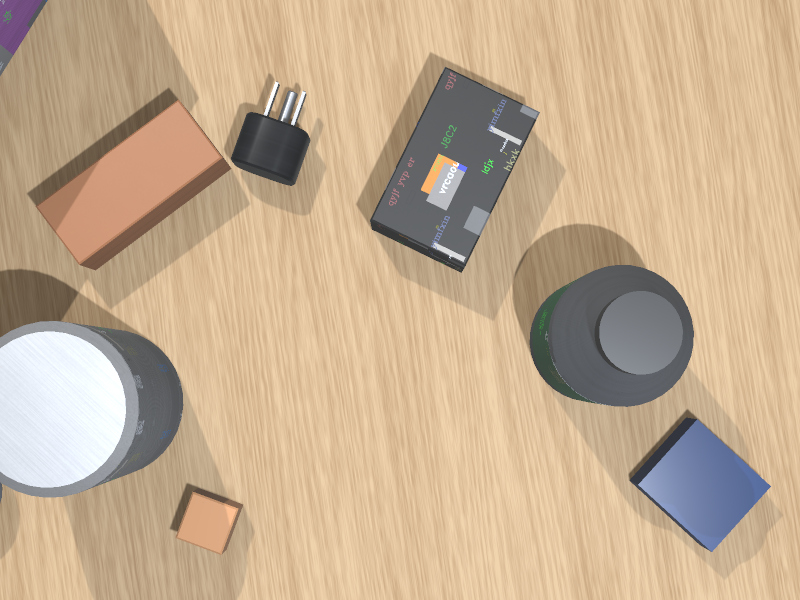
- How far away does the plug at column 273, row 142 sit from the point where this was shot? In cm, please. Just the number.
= 64.6
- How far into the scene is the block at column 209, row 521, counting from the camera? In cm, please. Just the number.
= 64.9
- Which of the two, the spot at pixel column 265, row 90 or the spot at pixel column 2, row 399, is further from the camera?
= spot at pixel column 265, row 90
